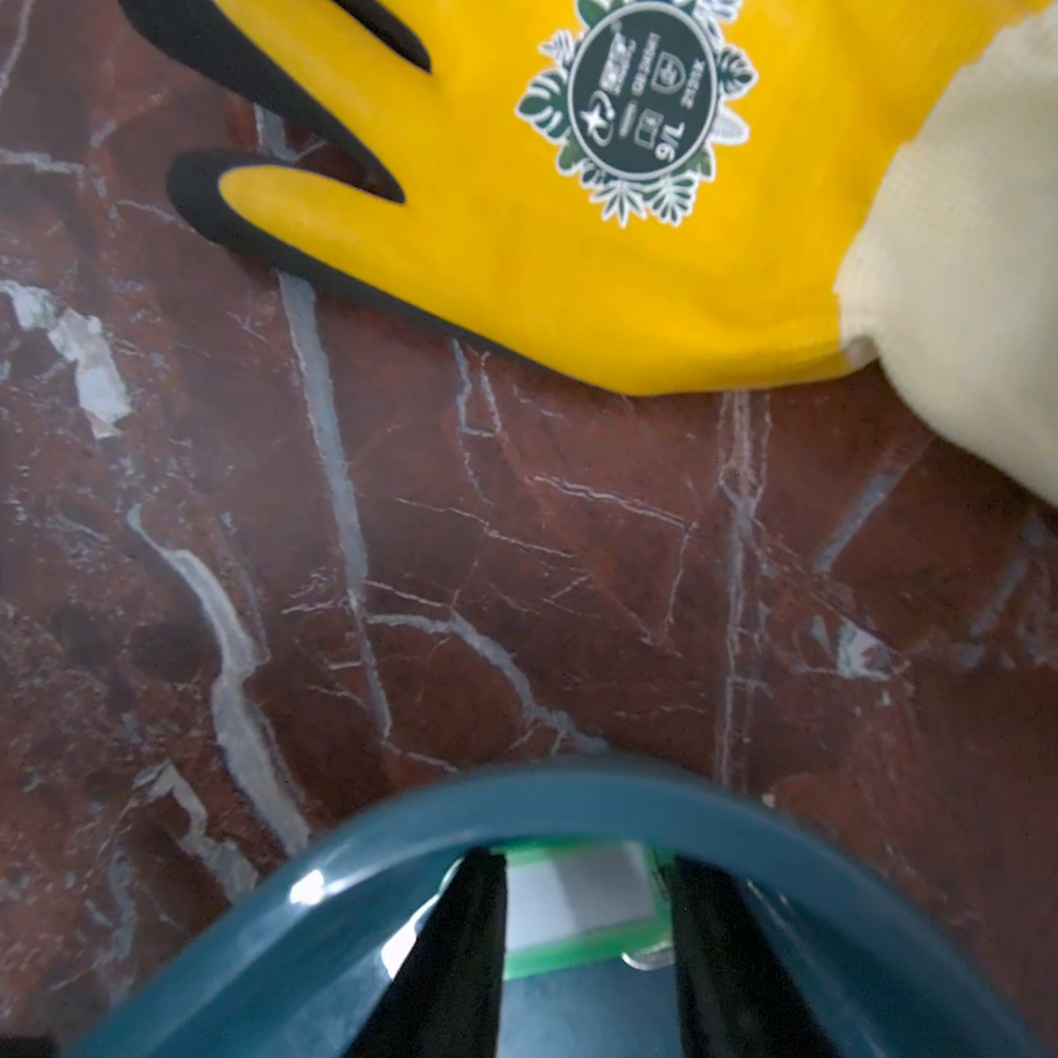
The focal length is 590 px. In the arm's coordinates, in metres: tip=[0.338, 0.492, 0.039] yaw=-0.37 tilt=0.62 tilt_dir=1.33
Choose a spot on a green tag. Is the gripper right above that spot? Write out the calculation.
Green tag: at (583, 902)
Where the gripper would land: (602, 822)
Offset right in the image: about -0.004 m
Offset up in the image: about -0.012 m
Image right, in the arm's axes = (cos(yaw), sin(yaw)) = (cos(-0.37), sin(-0.37)) = (0.932, -0.362)
Image up, in the arm's axes = (-sin(yaw), cos(yaw)) = (0.362, 0.932)
Move = offset right * image right + offset up * image up = -0.004 * (0.932, -0.362) + (-0.012) * (0.362, 0.932) = (-0.008, -0.010) m
New position = tip + move = (0.338, 0.492) + (-0.008, -0.010) = (0.330, 0.482) m
Length of the move = sqrt((-0.008)^2 + (-0.010)^2) = 0.013 m
Lined up (within 0.02 m)? 0.013 < 0.02, so yes
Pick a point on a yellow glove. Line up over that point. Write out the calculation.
Yellow glove: at (583, 212)
Where the gripper would land: (602, 822)
Offset right in the image: about -0.002 m
Offset up in the image: about 0.108 m
Image right, in the arm's axes = (cos(yaw), sin(yaw)) = (cos(-0.37), sin(-0.37)) = (0.932, -0.362)
Image up, in the arm's axes = (-sin(yaw), cos(yaw)) = (0.362, 0.932)
Move = offset right * image right + offset up * image up = -0.002 * (0.932, -0.362) + 0.108 * (0.362, 0.932) = (0.037, 0.101) m
New position = tip + move = (0.338, 0.492) + (0.037, 0.101) = (0.375, 0.593) m
Length of the move = sqrt(0.037^2 + 0.101^2) = 0.108 m
Lined up before the move (within 0.02 m)? 0.108 >= 0.02, so no
